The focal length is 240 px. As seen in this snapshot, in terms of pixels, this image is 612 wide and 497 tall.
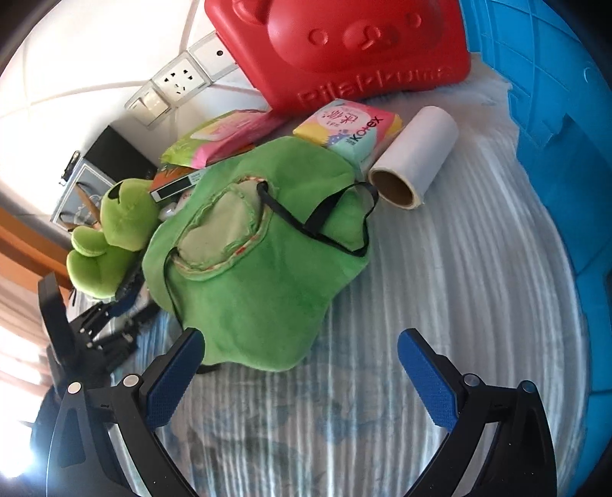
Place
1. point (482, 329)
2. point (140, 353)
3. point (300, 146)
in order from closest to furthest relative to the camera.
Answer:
point (482, 329), point (300, 146), point (140, 353)

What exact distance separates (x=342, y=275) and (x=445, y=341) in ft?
0.269

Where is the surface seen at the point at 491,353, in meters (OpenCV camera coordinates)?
(0.123, 0.060, 0.107)

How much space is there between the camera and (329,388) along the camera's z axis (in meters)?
0.144

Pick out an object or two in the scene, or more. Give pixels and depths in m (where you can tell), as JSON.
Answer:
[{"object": "Kotex pack", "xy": [351, 126], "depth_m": 0.176}, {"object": "blue bin", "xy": [554, 153]}, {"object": "red plastic case", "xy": [344, 50]}]

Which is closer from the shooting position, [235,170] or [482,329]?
[482,329]

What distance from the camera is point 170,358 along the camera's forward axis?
75 millimetres

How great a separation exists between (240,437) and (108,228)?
282 mm

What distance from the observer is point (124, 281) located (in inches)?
10.61

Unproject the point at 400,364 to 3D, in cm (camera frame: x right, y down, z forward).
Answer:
(6.4, 6.7, 13.2)

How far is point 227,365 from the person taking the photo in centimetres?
18.2

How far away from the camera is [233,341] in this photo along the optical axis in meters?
0.136

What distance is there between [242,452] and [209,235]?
18.0 cm

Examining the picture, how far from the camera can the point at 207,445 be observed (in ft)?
0.508

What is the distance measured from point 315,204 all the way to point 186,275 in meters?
0.102

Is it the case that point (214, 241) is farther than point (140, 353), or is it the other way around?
point (140, 353)

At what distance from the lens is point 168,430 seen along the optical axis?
0.576ft

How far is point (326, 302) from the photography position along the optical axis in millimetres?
145
